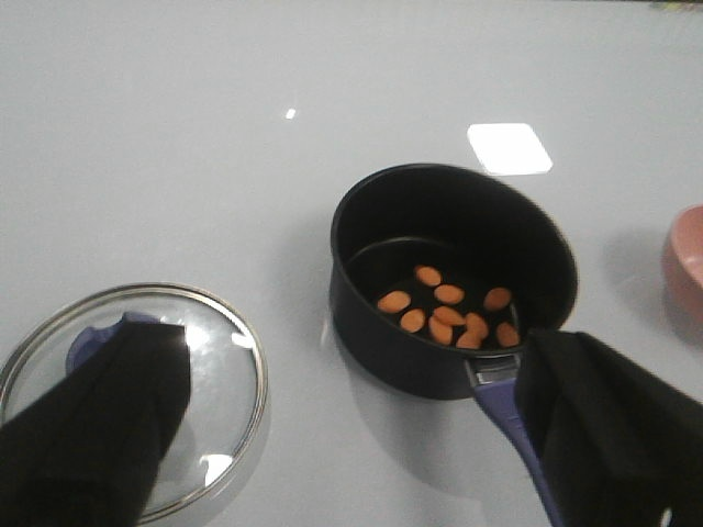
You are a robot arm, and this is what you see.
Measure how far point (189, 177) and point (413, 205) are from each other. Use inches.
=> About 8.4 in, straight-line.
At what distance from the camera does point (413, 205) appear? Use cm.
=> 45.1 cm, roughly.
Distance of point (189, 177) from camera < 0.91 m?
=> yes
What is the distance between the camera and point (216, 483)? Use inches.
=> That's 13.2 in.
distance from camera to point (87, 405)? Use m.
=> 0.081 m from the camera.
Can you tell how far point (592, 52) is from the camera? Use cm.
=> The camera is 76.7 cm from point (592, 52).
